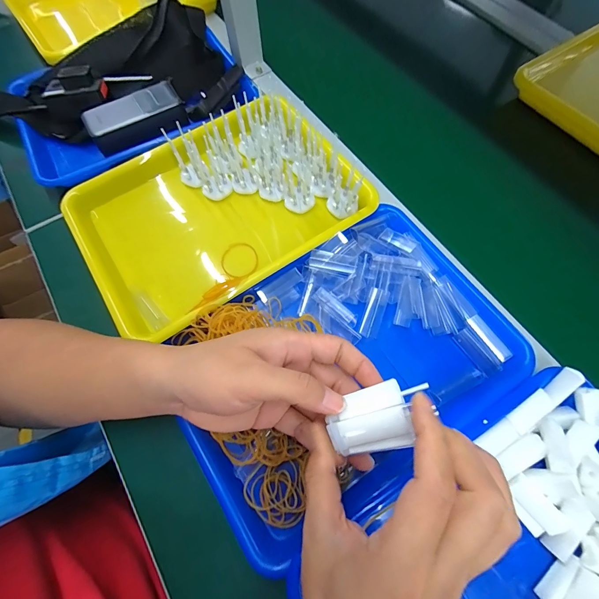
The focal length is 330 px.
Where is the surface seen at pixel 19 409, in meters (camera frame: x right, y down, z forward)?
(-0.249, 0.098, 0.290)

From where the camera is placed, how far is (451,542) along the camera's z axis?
0.556 feet

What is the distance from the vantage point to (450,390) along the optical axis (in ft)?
1.093

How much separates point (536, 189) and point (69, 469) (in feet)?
2.536

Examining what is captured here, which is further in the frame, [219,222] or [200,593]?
[219,222]

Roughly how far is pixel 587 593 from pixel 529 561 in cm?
3.8

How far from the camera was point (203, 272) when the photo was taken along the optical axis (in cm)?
49.6

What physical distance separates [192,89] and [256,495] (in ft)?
1.905

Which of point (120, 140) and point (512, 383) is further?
point (120, 140)

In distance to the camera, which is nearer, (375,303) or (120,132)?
(375,303)

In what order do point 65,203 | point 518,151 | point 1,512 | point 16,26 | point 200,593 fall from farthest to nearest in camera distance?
point 16,26, point 518,151, point 65,203, point 200,593, point 1,512

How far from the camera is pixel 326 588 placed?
0.609 feet

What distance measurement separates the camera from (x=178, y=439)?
0.345 m

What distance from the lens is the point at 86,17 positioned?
0.691 m

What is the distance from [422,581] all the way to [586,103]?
684 mm

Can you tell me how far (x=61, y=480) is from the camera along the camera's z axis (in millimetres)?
279

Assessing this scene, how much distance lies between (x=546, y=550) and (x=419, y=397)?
22.2 cm

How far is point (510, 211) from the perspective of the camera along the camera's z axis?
61.8 cm

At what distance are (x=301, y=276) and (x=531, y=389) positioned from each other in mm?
255

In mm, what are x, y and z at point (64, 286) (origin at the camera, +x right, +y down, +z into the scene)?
(-321, -17, 446)

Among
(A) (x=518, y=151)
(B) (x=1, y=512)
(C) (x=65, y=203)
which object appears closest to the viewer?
(B) (x=1, y=512)

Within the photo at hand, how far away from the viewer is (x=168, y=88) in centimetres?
45.3

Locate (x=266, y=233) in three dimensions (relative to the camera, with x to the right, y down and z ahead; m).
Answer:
(-0.045, -0.090, 0.444)
